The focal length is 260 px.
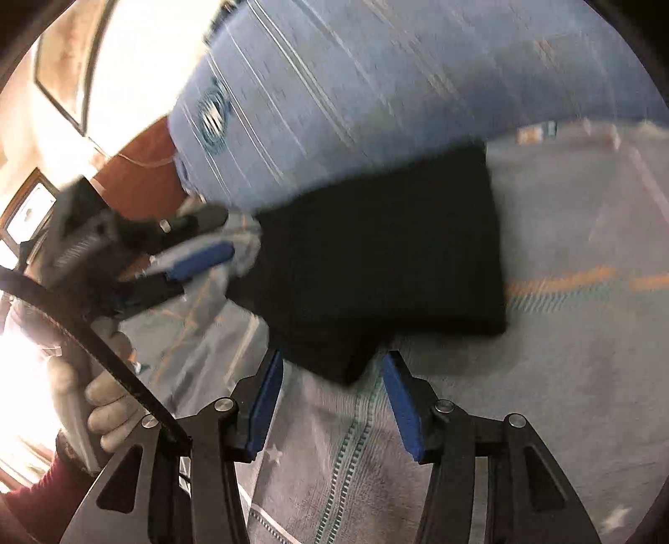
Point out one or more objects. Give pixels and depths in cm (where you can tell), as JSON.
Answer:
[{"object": "pillow", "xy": [376, 75], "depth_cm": 24.0}, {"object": "pants", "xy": [376, 250]}]

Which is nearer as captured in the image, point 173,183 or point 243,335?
point 243,335

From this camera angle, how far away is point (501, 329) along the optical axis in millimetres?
110

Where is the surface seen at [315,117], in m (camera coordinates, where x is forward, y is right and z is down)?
(0.318, -0.023, -0.251)

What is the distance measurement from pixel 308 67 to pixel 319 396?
1.326 ft

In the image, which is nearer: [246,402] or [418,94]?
[246,402]

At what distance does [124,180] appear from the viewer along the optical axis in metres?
0.531

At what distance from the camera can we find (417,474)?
0.101 meters

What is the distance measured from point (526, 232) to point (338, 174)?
0.304 m

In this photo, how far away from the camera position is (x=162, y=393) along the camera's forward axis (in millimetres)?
339

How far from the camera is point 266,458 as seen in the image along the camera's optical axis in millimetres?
170

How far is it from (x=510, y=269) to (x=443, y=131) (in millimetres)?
234

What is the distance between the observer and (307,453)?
151mm

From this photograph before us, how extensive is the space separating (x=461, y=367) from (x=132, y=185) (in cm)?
85.8

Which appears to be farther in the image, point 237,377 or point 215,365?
point 215,365

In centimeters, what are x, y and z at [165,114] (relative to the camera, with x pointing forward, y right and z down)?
(66.3, -63.3, -66.6)

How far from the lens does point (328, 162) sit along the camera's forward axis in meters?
0.363

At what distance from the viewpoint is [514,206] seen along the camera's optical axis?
0.487ft
